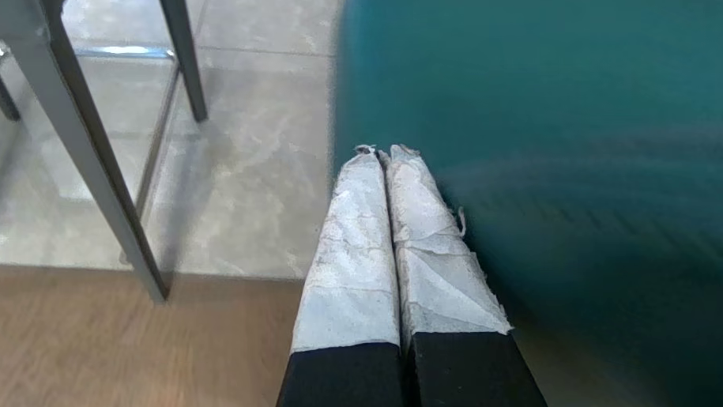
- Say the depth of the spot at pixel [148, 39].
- ~125.5 cm
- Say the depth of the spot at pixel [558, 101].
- ~32.7 cm
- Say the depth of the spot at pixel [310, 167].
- ~107.1 cm
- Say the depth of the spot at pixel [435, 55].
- ~34.3 cm
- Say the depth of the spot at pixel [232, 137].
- ~109.7 cm
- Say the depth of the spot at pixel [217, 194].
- ~101.1 cm
